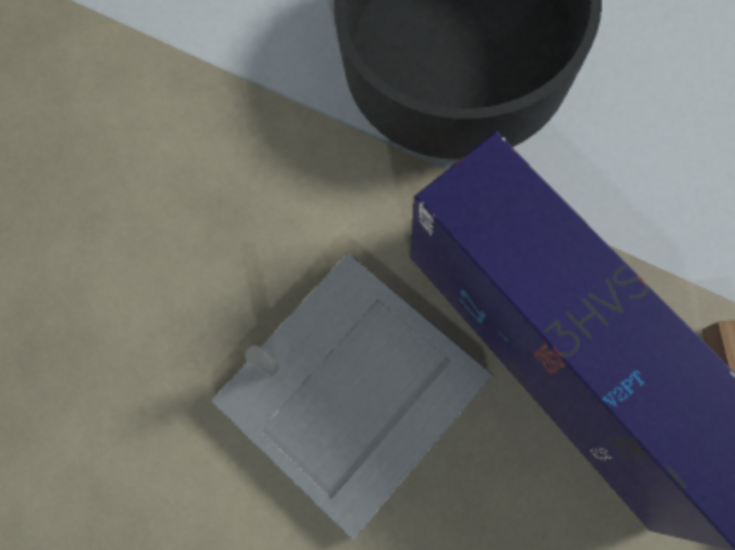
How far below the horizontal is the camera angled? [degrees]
75
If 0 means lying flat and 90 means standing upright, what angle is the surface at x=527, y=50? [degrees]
0
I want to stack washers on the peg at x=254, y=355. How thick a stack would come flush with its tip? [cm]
3.3
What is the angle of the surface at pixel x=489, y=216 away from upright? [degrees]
90
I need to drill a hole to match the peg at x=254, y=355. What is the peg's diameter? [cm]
0.6
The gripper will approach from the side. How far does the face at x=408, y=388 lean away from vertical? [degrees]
90
